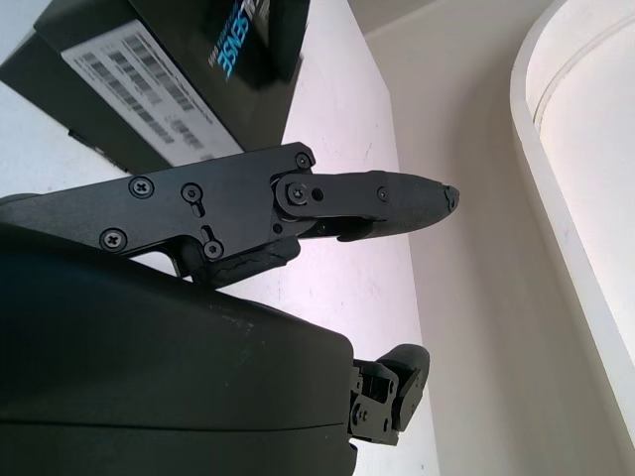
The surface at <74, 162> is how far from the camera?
16.7cm
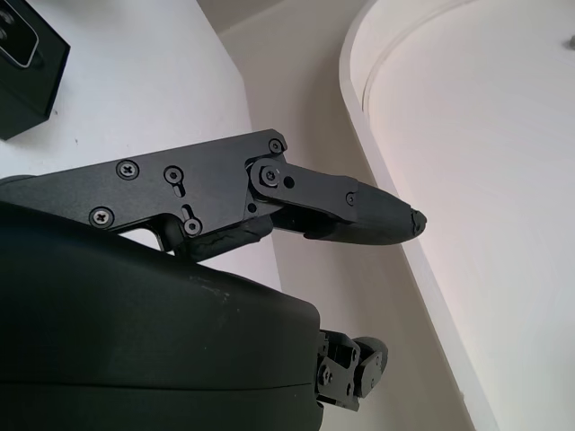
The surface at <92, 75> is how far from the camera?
35.4cm
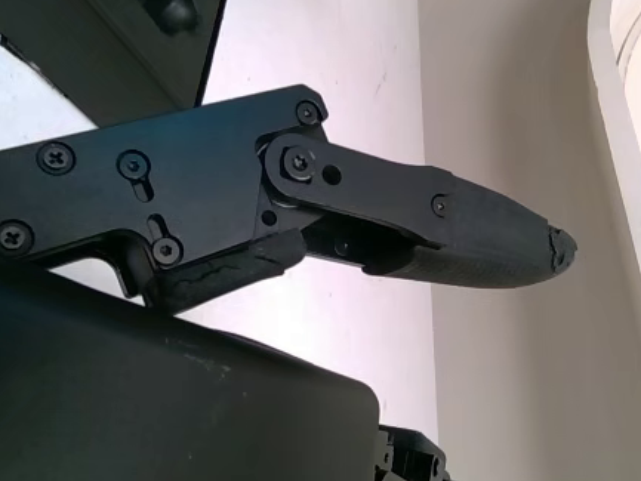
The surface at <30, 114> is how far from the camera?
20.1cm
